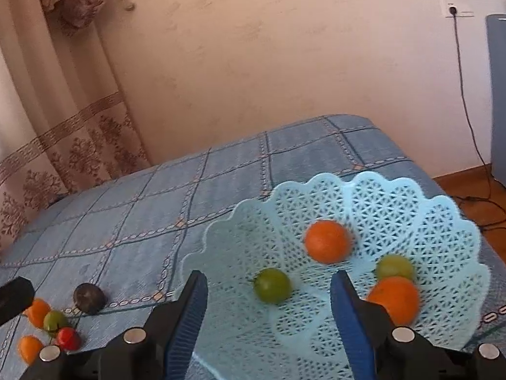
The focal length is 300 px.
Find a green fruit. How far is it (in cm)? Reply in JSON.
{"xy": [270, 285], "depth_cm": 22.5}
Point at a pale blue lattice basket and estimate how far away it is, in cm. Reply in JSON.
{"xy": [284, 353], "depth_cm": 19.2}
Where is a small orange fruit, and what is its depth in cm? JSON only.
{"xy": [38, 309], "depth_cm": 27.8}
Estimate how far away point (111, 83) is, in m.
1.083
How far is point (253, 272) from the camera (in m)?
0.255
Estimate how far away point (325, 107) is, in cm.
120.3
